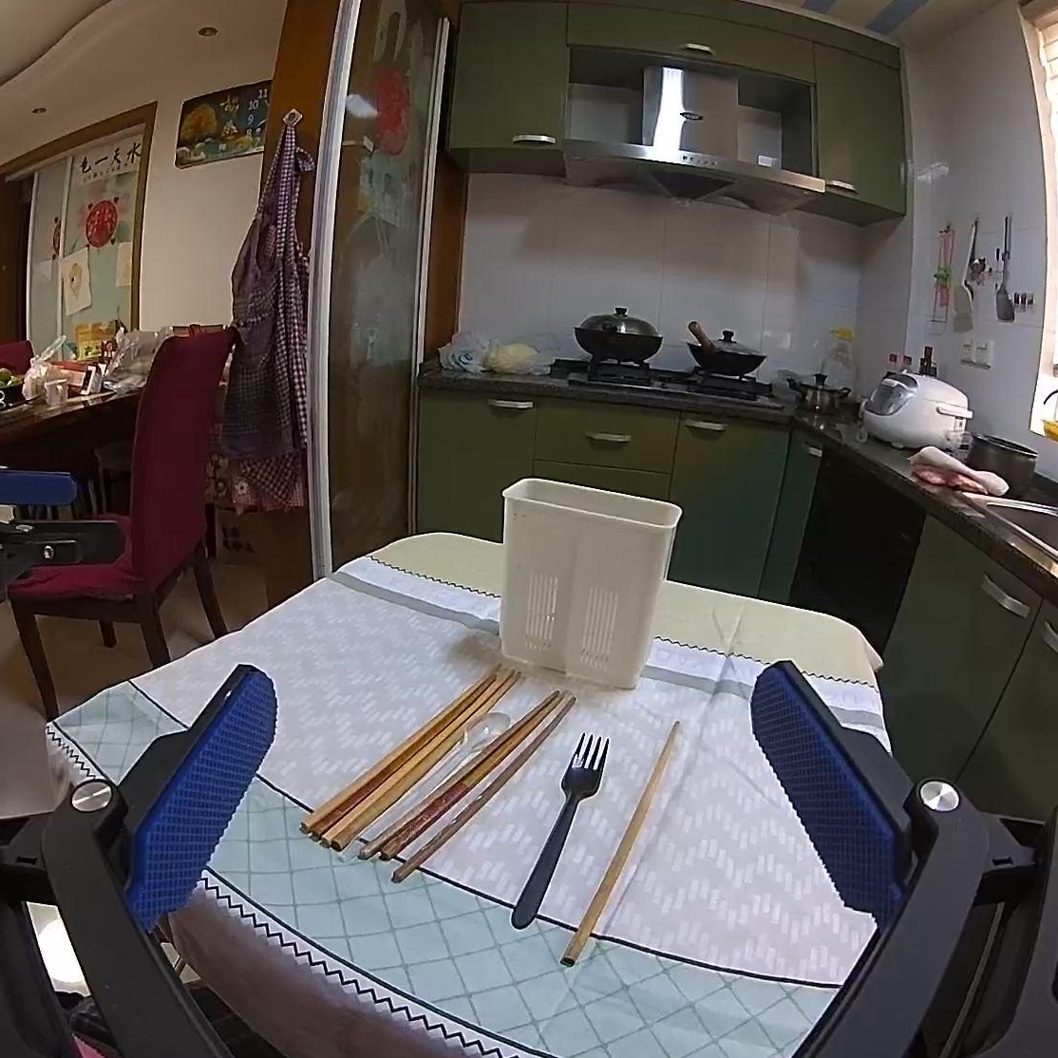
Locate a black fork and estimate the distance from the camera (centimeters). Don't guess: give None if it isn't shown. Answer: [566, 821], 34.5 cm
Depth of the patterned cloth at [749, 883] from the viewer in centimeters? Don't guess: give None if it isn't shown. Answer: About 28.8 cm.
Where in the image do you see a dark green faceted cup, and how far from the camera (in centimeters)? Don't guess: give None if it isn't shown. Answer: None
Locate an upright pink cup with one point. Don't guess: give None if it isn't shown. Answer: None
